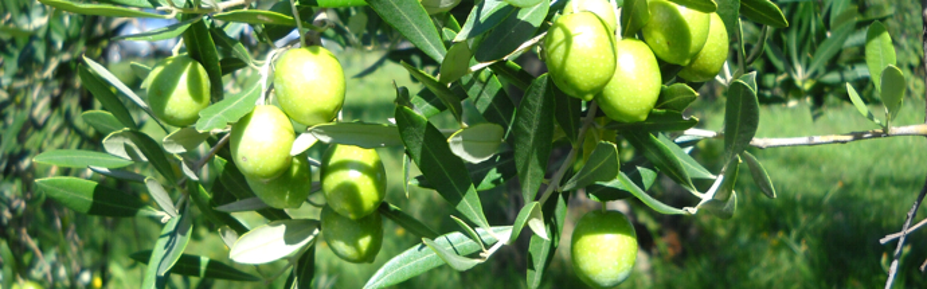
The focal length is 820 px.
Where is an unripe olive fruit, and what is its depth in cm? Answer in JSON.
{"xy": [579, 54], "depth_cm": 19.5}
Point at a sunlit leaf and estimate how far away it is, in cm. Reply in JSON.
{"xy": [534, 135], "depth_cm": 22.4}
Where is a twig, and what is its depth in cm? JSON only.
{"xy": [570, 155], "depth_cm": 24.1}
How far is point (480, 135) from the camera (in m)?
0.232
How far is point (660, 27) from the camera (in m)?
0.211
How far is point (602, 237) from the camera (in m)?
0.253
